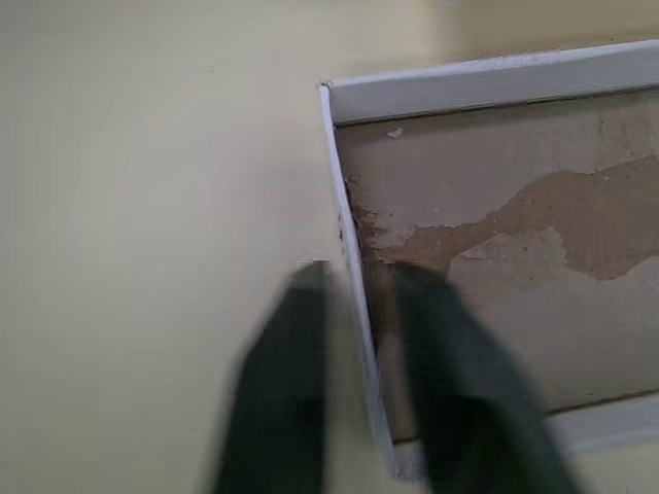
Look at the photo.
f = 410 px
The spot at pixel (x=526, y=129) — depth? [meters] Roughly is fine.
0.13 m
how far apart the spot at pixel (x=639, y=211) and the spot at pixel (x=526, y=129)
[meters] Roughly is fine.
0.04 m
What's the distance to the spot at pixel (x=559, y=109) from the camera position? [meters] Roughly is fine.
0.13 m
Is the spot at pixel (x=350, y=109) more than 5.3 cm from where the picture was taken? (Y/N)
Y
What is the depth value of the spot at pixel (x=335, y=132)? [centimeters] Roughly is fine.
13 cm
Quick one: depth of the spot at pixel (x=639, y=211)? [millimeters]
125 mm
